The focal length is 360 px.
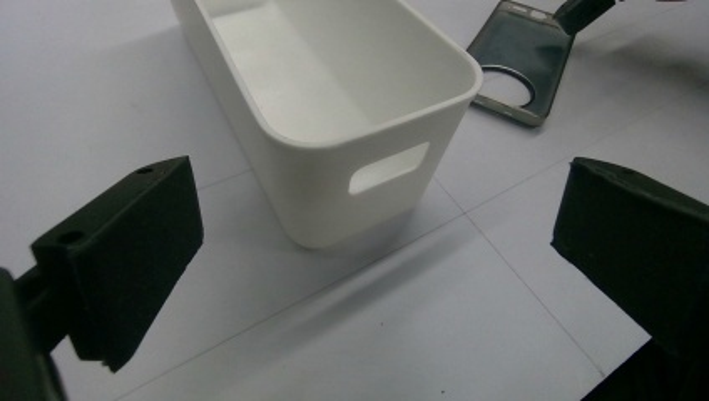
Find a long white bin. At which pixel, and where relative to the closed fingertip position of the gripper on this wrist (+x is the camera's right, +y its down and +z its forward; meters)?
[351,192], offset (-0.006, 0.001, 0.053)

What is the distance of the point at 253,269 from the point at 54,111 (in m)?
0.192

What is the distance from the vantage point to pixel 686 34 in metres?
0.362

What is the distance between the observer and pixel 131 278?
0.065 metres

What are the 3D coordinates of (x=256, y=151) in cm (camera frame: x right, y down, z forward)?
(-4.6, -2.3, 17.0)

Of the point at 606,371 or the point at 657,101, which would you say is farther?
the point at 657,101

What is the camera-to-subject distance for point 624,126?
281 mm

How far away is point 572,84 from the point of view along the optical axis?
306 mm

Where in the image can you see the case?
(522, 64)

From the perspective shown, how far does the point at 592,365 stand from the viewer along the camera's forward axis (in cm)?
18.0

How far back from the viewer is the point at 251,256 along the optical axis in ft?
0.656

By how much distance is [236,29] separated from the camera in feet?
1.035

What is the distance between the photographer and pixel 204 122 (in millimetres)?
253

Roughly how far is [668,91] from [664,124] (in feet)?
0.160

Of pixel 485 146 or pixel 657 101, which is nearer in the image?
pixel 485 146

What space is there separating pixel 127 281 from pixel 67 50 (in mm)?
321

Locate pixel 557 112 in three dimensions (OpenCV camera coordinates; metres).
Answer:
(0.160, -0.069, 0.284)

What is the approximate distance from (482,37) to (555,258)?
221 mm

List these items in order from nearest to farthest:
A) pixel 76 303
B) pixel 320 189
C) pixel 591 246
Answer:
pixel 76 303, pixel 591 246, pixel 320 189
